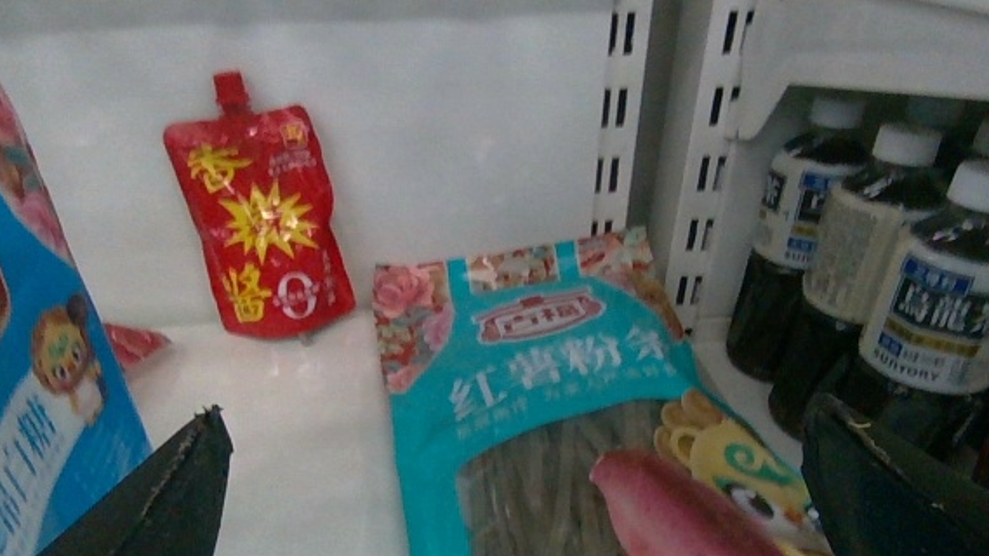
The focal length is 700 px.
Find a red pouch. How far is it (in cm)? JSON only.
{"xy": [259, 223], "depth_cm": 45.2}
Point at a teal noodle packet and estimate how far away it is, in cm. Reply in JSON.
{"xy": [572, 457], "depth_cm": 32.1}
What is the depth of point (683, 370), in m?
0.368
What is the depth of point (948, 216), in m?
0.343
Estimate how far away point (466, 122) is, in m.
0.456
